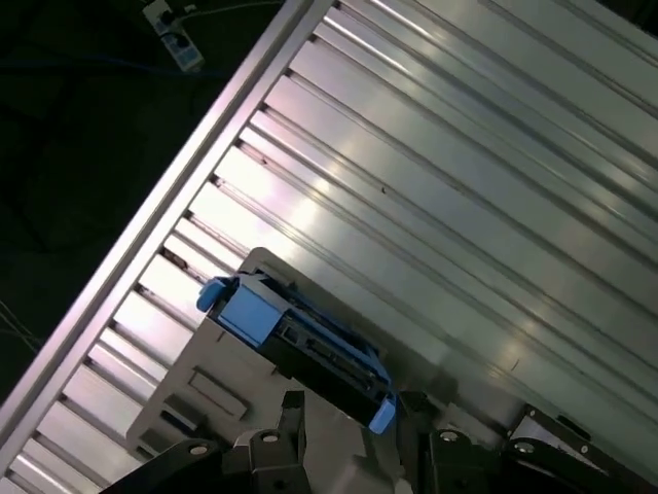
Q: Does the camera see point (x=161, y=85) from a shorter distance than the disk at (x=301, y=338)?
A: No.
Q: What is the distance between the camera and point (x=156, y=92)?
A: Depth: 47.7 inches.
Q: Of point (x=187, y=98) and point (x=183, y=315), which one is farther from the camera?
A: Point (x=187, y=98) is further.
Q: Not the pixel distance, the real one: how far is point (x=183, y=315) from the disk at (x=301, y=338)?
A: 7.7 inches
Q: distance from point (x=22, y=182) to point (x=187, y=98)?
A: Best guess: 21.9 inches.
